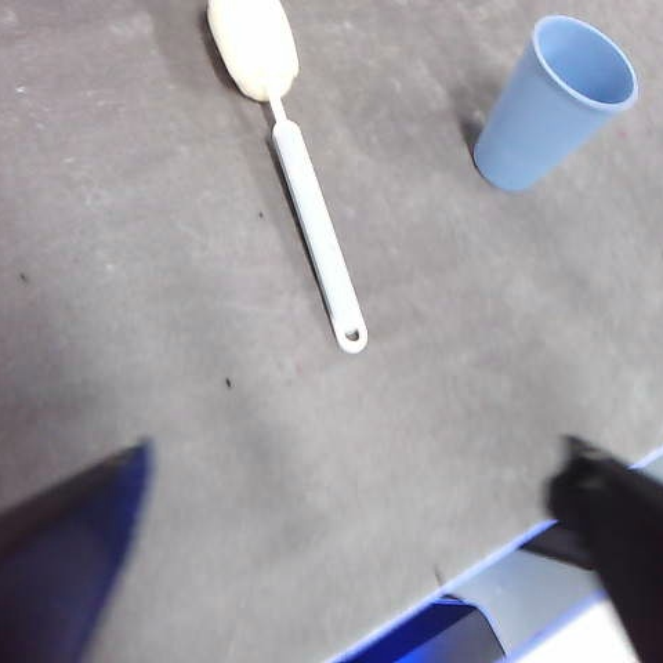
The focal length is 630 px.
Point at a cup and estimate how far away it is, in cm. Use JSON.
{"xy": [590, 65], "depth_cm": 44.4}
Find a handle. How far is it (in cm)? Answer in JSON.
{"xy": [329, 265], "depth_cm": 39.0}
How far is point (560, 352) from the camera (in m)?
0.445
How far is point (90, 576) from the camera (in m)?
0.108
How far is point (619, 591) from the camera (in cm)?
11.2
